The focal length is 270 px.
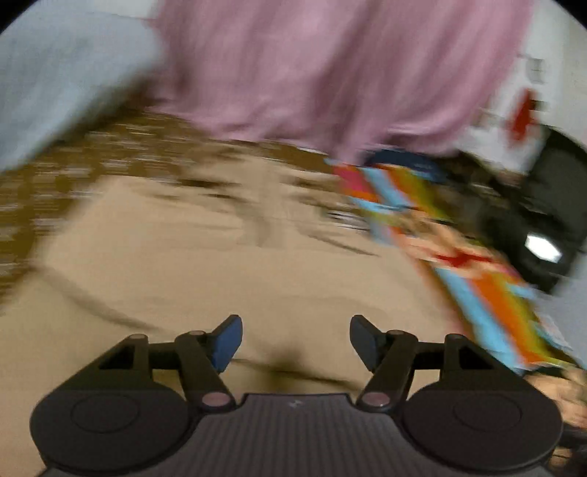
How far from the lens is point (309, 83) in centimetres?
89.3

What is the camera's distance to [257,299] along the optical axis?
27.9cm

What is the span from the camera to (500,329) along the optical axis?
15.78 inches

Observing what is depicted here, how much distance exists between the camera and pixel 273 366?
8.54 inches

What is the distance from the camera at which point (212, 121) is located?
28.53 inches

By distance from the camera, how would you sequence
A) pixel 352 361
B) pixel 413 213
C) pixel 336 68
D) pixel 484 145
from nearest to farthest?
pixel 352 361 → pixel 413 213 → pixel 336 68 → pixel 484 145

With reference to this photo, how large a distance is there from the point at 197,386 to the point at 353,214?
0.570m

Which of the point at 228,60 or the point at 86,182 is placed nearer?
the point at 86,182

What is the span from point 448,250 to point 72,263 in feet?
2.446

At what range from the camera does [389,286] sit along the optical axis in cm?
39.4

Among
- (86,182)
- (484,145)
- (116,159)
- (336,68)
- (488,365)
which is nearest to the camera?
(488,365)

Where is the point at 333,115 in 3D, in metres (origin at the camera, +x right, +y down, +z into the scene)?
(0.167, -0.614, 1.076)

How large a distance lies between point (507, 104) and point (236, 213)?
1.955m

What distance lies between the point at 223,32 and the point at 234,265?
94.9 cm

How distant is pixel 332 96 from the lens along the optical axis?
39.40 inches

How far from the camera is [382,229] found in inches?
23.41

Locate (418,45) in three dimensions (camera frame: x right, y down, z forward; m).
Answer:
(0.583, -0.994, 0.904)

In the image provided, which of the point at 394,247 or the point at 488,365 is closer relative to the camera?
the point at 488,365

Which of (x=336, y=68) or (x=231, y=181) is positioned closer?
(x=231, y=181)

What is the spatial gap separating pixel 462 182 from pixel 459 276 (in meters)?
0.860

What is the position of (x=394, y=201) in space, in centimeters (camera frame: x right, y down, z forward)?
(31.1, -17.0, 80.9)

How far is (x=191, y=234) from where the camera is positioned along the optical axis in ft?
1.067

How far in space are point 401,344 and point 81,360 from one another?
8.13 inches
